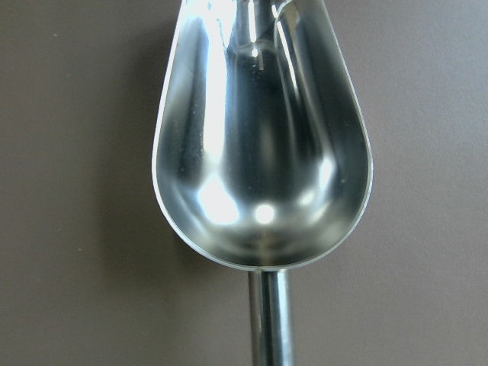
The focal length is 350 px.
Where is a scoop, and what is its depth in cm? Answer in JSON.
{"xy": [263, 162], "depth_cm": 18.5}
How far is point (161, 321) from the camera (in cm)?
19.4
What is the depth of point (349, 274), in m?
0.199
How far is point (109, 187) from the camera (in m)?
0.194
